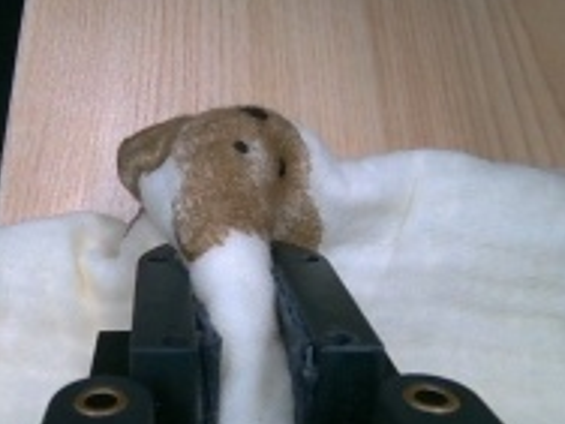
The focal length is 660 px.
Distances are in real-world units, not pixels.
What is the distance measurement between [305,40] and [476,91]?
0.038m

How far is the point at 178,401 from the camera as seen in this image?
6.9 centimetres

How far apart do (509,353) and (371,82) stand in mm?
70

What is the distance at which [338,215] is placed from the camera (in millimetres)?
98

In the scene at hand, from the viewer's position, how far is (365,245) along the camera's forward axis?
0.099 metres

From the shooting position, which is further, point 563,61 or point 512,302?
point 563,61

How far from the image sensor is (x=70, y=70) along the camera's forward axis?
147 mm

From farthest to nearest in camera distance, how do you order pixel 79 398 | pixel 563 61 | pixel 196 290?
pixel 563 61 > pixel 196 290 > pixel 79 398

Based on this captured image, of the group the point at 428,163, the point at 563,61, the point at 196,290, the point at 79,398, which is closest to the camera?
the point at 79,398

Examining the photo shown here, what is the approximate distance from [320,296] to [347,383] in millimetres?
12

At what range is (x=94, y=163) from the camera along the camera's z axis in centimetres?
13.5

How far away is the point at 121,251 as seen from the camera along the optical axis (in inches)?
3.70

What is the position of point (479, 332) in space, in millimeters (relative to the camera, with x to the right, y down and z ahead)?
(27, 17, 98)

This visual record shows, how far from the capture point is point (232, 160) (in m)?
0.086

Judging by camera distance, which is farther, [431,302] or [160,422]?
[431,302]

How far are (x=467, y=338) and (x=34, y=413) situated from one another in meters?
0.062

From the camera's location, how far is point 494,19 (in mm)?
156

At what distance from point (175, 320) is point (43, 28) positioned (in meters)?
0.109

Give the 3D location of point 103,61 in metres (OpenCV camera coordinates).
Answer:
(-0.041, -0.035, 0.148)

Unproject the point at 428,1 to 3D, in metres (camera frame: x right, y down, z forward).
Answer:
(0.032, -0.048, 0.159)

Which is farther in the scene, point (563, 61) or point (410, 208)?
point (563, 61)

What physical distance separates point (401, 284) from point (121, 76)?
0.083 meters

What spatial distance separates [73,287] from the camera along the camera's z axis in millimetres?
90
